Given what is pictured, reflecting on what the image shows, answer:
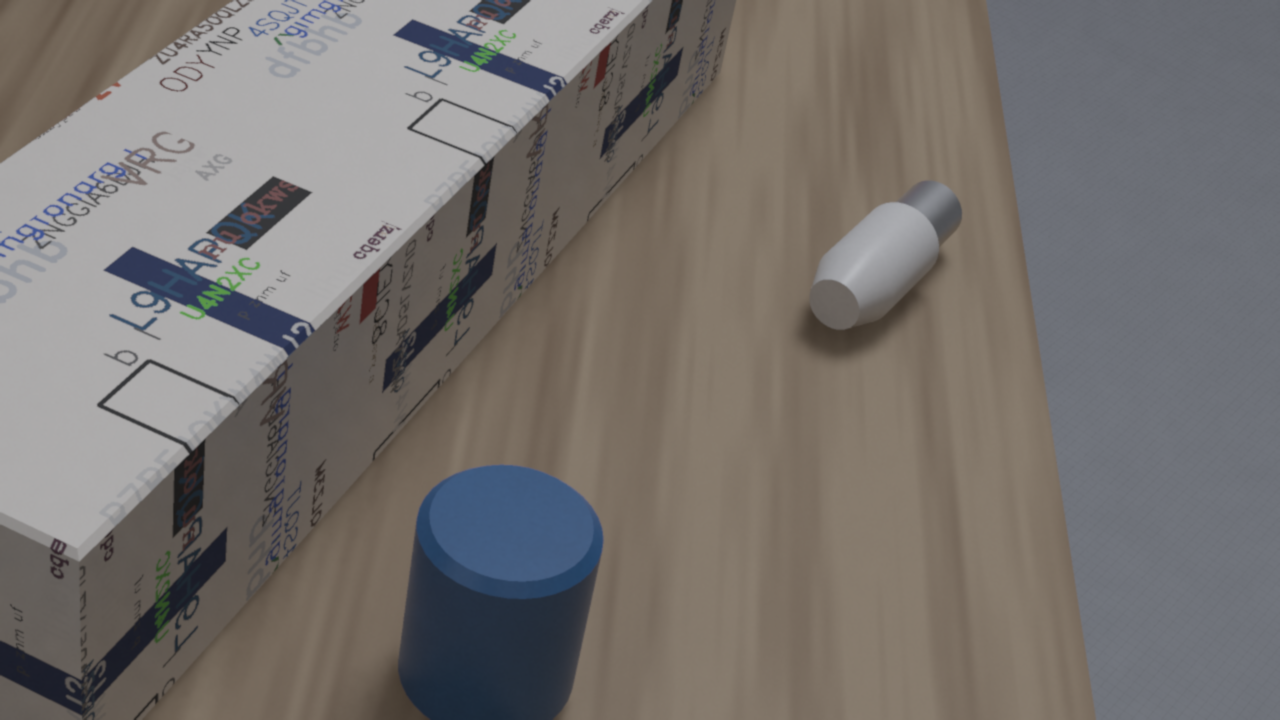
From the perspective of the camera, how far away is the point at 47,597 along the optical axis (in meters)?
0.208

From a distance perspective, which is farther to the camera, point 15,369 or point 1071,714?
point 1071,714

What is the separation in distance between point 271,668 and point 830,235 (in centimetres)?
13.4

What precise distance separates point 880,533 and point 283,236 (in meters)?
0.094

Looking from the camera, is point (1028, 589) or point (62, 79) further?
point (62, 79)

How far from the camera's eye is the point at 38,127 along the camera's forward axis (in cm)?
32.2

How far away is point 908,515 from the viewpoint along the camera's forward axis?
28.5 cm

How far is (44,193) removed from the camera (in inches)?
9.73

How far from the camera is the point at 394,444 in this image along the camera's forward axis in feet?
0.913

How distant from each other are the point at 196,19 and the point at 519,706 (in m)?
0.170

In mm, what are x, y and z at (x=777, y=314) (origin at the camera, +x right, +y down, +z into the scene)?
(22, -7, 316)

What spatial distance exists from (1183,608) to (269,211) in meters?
1.534

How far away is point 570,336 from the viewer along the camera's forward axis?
30.3 centimetres

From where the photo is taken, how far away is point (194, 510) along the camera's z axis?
0.735ft

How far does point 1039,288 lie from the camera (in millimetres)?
2013

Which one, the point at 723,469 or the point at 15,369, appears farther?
the point at 723,469

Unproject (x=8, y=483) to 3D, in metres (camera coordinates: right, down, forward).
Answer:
(-0.066, 0.013, 0.208)
